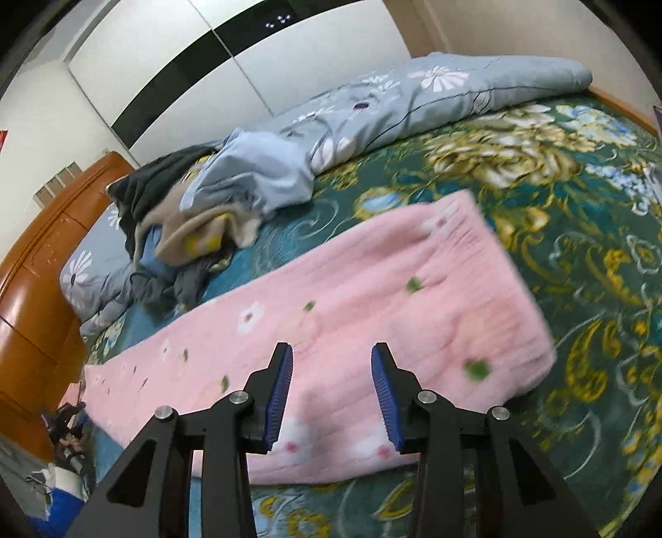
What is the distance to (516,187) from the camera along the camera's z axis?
0.21 metres

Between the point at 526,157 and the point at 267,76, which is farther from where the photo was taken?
the point at 267,76

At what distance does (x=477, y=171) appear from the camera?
258 millimetres

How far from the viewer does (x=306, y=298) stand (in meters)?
0.21

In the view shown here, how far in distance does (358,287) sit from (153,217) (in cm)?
43.7

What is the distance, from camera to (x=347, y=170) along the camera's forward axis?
40.6cm

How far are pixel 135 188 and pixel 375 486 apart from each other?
613 millimetres

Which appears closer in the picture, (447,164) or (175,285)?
(447,164)

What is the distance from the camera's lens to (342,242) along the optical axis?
0.691 feet

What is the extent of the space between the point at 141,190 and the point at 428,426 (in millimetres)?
568

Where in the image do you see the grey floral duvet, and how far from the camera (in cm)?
[414, 94], 36.2 cm

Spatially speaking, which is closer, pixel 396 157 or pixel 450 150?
pixel 450 150

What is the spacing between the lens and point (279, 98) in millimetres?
1314

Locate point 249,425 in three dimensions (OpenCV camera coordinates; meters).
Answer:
(-0.025, 0.044, 0.068)

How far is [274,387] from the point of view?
0.09 meters

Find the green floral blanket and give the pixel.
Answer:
(579, 248)

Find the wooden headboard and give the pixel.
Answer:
(37, 264)

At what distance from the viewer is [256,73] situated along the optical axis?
1.15 m

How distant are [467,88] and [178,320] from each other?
25.13 inches

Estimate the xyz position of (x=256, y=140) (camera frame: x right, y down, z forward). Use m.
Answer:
(-0.125, -0.245, 0.371)
